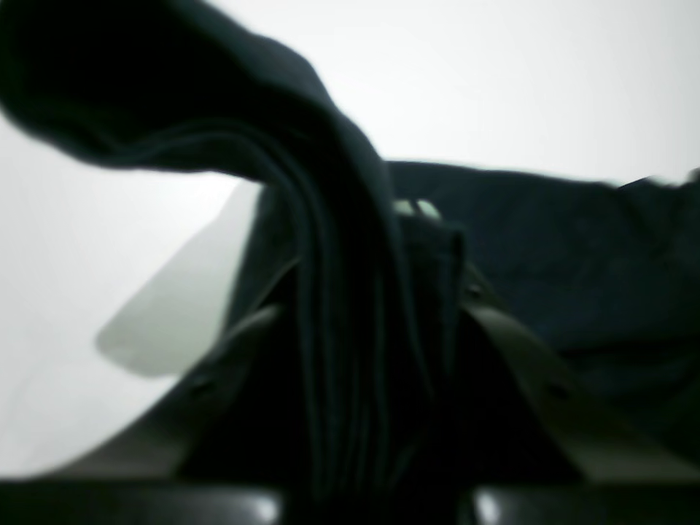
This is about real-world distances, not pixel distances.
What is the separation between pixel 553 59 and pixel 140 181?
0.318 m

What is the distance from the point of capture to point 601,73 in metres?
0.319

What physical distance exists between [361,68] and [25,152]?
0.195 meters

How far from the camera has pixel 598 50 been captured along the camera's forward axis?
0.330m

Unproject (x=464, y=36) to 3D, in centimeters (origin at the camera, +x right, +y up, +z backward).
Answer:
(9.0, 17.6, -30.2)

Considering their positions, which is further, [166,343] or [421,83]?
[421,83]

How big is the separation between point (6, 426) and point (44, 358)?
0.029 meters

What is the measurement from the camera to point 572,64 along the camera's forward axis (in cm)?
31.6

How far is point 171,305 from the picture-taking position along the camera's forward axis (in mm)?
199

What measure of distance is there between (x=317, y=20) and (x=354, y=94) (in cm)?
6.4

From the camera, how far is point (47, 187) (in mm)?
209

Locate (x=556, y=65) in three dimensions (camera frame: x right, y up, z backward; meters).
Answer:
(0.170, 0.162, -0.312)

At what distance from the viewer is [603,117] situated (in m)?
0.301

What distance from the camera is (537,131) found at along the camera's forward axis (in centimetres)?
28.2

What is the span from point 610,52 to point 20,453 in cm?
47.9

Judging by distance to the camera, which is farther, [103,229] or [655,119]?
[655,119]

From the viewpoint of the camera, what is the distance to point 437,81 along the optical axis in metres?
0.281

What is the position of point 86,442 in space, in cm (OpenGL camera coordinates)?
(-10.9, -7.5, -17.4)

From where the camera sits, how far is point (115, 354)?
0.617 feet

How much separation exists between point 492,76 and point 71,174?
27.8 centimetres
